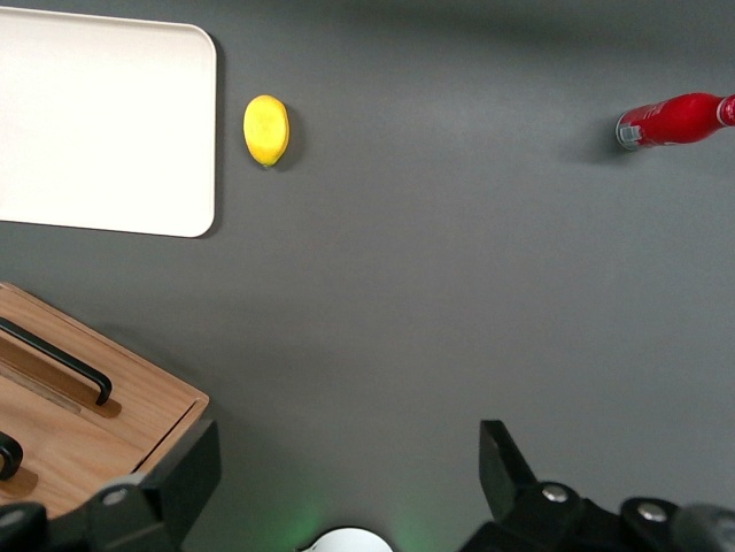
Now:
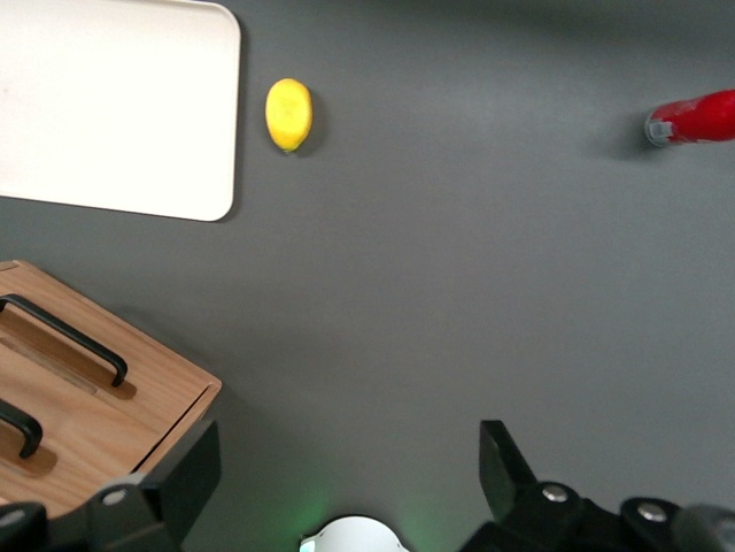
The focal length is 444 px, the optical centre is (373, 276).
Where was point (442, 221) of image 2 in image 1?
[422, 229]
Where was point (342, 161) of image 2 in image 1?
[321, 174]
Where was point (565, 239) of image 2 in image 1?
[544, 243]
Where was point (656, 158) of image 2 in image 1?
[628, 161]
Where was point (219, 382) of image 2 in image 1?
[207, 397]
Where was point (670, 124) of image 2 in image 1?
[638, 128]
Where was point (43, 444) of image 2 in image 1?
[23, 465]
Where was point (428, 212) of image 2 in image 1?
[408, 221]
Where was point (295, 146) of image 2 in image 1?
[274, 161]
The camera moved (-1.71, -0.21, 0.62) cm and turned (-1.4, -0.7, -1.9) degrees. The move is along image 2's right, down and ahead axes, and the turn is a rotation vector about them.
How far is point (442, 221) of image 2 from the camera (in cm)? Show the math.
Same point in image 1: (422, 229)
Lens distortion: small
With the camera's turn undone = (422, 229) rotated by (1.4, 0.7, 1.9) degrees = (429, 220)
Parallax in x = 429 - 442 = -13 px
Pixels from centre = 429 - 373 = 56 px
Depth = (focal length * move right - pixels from centre * move ahead) / parallax = (444 * (-1.71) - 56 * 0.62) / (-13) = (-759.24 - 34.72) / (-13) = -793.96 / (-13) = 61.1 cm
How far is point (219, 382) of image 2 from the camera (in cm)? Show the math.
Same point in image 1: (207, 397)
Lens distortion: small
With the camera's turn undone = (207, 397) rotated by (1.4, 0.7, 1.9) degrees = (210, 380)
Parallax in x = 210 - 219 = -9 px, too small to triangulate
Depth ≈ 66.2 cm
